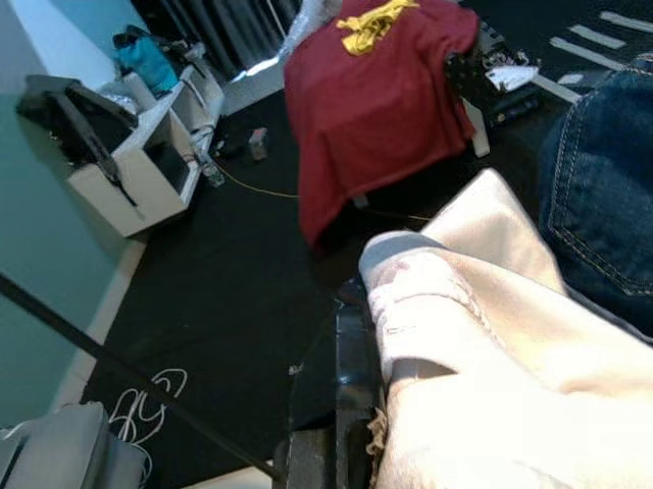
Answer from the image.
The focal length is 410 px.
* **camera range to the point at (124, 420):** 47.8 in
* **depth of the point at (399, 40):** 44.3 in
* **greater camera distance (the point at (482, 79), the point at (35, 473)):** The point at (482, 79)
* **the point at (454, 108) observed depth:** 42.0 in
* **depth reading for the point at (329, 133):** 44.6 in
